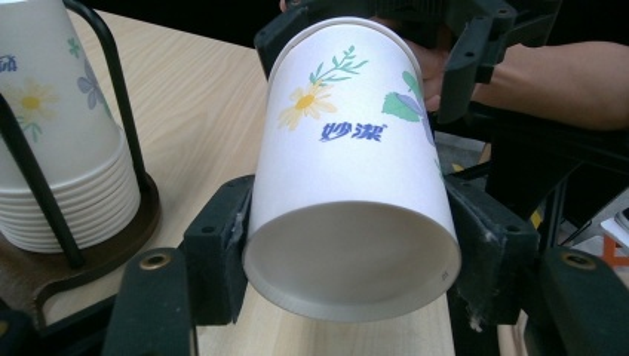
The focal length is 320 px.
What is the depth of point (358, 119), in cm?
7.7
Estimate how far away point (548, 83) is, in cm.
30.7
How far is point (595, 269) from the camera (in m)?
0.062
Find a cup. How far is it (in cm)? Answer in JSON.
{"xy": [349, 162], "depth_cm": 6.9}
